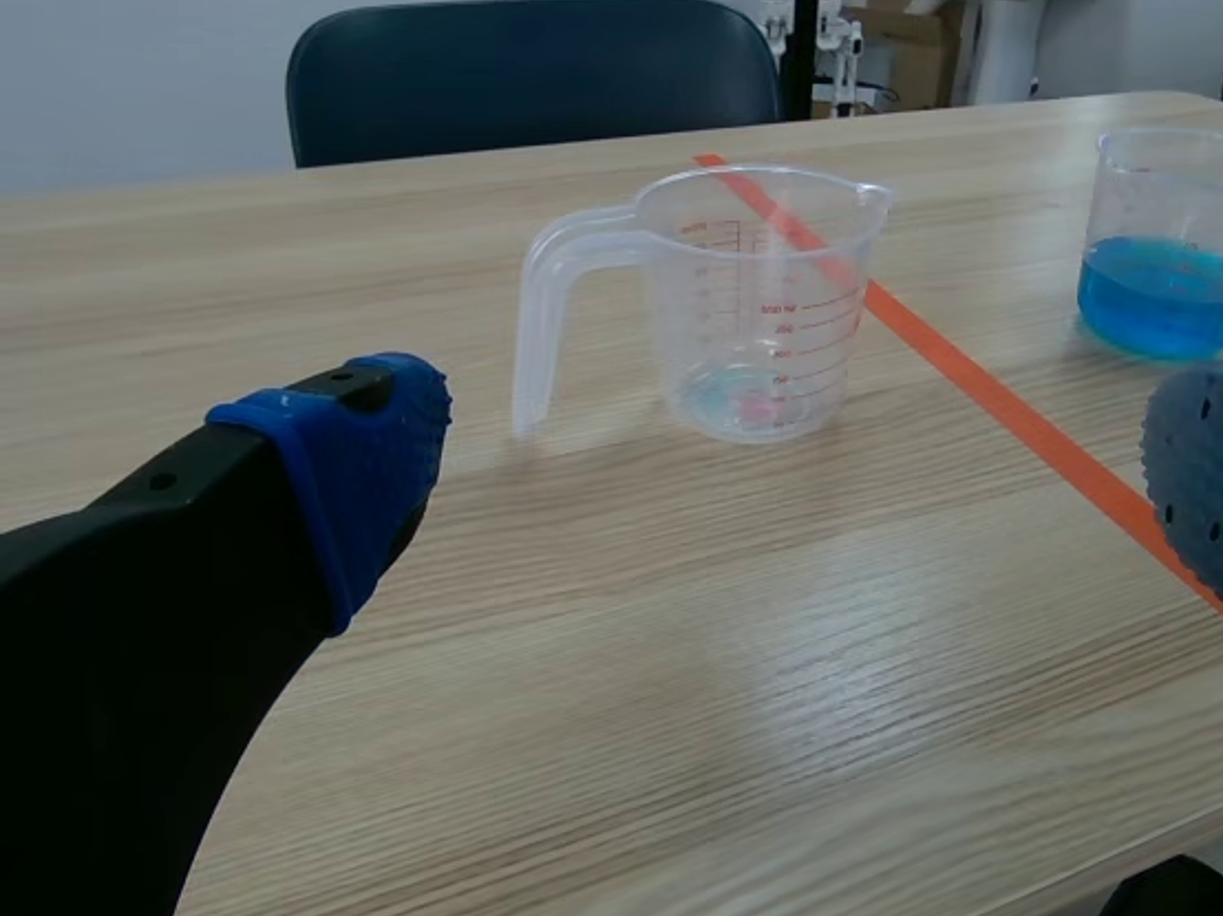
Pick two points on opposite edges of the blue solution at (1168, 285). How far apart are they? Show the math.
True span: about 5.2 cm
Endpoints: (1146, 354), (1183, 243)
Span in the image = sqrt((1183 - 1146)^2 + (354 - 243)^2) = 117 px
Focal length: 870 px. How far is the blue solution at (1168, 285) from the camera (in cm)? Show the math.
Depth = focal length * true span / span in the image = 870 * 5.2 / 117 = 38.7 cm
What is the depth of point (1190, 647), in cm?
25.7
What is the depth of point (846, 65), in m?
2.174
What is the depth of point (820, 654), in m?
0.252
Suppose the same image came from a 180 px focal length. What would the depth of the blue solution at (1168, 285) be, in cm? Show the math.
Depth = focal length * true span / span in the image = 180 * 5.2 / 117 = 8.0 cm
